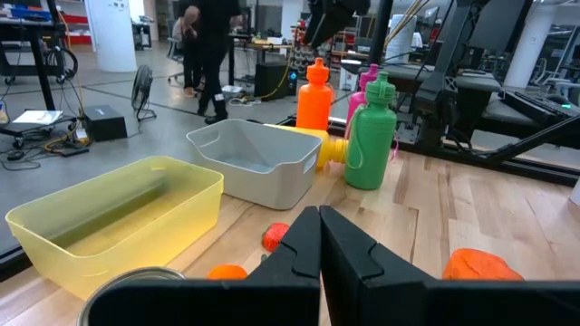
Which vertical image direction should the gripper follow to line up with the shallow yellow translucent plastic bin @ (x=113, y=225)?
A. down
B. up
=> A
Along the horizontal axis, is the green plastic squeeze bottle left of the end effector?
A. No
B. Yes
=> A
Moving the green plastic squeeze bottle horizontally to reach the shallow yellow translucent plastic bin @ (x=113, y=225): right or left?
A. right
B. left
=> B
